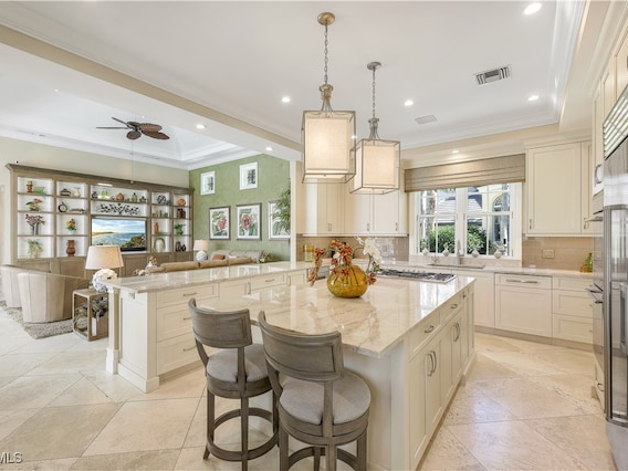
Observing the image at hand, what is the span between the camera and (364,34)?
2.51m

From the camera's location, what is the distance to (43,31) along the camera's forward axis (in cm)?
234

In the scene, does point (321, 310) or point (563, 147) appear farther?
point (563, 147)

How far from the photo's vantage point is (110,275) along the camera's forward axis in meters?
4.00

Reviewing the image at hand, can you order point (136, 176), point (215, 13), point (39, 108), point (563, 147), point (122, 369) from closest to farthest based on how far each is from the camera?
point (215, 13) < point (122, 369) < point (563, 147) < point (39, 108) < point (136, 176)

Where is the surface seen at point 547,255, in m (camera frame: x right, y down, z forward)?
(3.24, 0.28, 4.48)

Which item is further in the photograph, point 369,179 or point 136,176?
point 136,176

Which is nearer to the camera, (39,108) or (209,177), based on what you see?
(39,108)

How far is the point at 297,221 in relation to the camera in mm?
5644

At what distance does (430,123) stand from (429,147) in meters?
0.67

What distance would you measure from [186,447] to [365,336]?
153cm

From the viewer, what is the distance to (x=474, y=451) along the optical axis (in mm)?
2085

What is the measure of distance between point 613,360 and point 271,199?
232 inches

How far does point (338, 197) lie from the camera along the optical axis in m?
5.92

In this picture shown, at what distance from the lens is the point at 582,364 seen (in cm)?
348

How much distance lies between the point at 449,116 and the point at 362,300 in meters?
3.16

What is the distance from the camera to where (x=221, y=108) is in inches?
150

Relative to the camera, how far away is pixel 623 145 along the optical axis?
169cm

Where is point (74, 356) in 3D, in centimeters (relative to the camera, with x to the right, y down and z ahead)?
(-273, 138, 343)

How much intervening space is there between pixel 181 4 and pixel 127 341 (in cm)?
288

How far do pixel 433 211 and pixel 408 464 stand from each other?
4.43 meters

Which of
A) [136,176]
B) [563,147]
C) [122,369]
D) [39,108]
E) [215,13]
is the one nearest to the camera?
[215,13]

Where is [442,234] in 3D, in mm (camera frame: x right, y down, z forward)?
(2163, -10, 5363)
